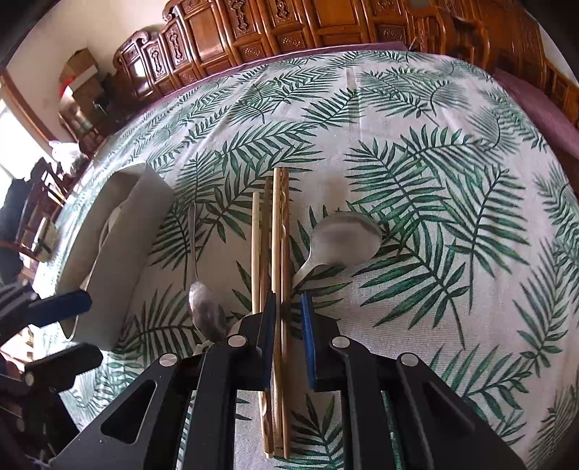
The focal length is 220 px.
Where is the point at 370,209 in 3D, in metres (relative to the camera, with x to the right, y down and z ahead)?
(0.059, -0.025, 0.151)

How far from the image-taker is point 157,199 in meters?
0.202

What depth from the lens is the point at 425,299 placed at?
112 mm

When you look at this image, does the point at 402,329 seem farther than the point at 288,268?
No

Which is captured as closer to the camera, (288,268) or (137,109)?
(288,268)

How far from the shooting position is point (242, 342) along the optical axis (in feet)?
0.248

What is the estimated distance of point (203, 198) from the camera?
210mm

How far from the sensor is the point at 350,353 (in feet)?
0.231

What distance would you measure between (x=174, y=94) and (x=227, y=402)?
155.0 cm

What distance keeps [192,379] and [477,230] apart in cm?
18.7

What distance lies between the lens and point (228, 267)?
16.3 cm

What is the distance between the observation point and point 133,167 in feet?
0.693

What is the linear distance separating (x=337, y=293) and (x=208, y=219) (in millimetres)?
130

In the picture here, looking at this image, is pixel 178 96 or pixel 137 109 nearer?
pixel 178 96

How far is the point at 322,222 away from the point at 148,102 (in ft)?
6.054

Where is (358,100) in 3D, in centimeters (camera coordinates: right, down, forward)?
(8.6, -17.5, 22.1)

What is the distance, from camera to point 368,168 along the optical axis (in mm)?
168

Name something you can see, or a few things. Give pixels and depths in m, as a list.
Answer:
- small spoon (206,311): 0.139 m
